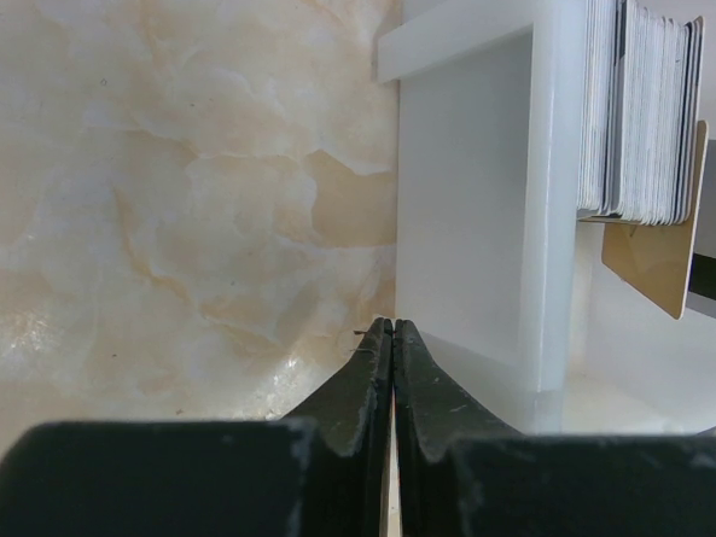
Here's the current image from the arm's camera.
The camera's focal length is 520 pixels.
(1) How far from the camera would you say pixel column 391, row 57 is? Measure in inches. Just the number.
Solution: 6.4
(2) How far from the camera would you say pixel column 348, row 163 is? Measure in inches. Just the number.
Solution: 6.7
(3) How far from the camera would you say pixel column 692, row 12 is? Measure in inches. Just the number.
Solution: 6.8
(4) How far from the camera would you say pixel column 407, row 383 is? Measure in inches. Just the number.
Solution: 3.8
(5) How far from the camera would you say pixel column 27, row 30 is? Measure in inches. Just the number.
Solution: 5.1
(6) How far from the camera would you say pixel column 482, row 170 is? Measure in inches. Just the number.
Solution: 5.1
